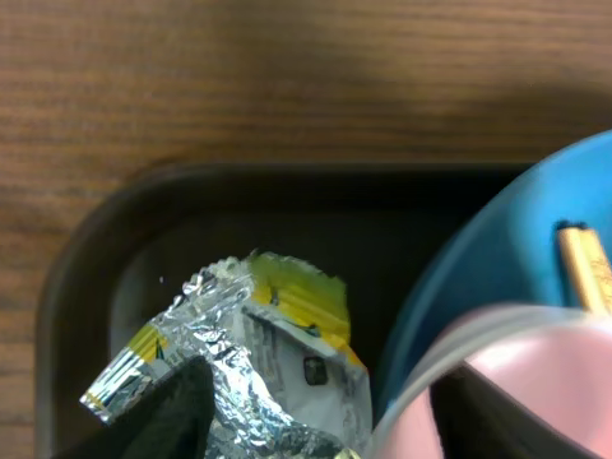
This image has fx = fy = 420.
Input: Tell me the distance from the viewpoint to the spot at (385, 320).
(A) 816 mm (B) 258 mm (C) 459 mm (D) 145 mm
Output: D
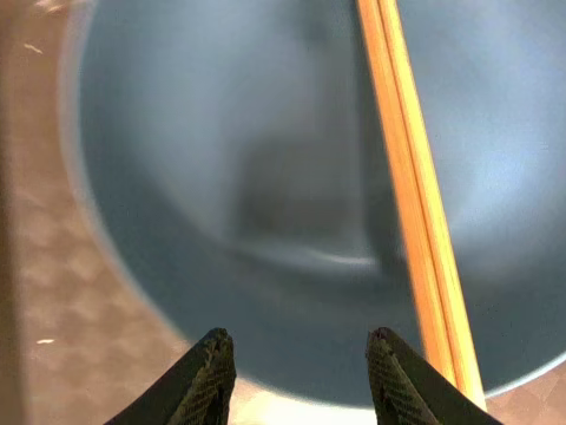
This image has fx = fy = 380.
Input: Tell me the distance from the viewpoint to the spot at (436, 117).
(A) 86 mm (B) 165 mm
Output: B
